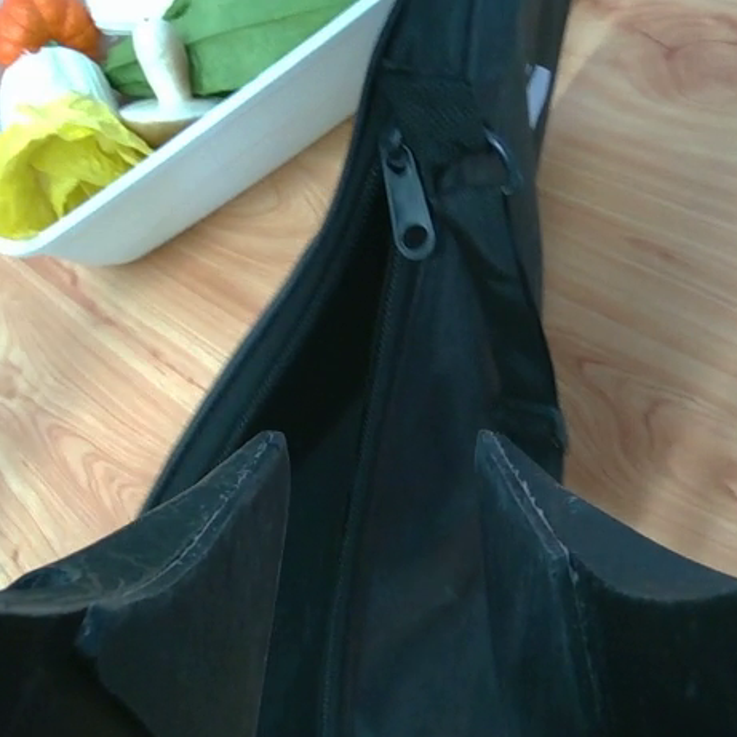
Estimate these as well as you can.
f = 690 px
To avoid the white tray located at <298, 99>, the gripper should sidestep right.
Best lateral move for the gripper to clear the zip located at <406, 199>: left.
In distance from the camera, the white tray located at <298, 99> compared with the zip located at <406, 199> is farther.
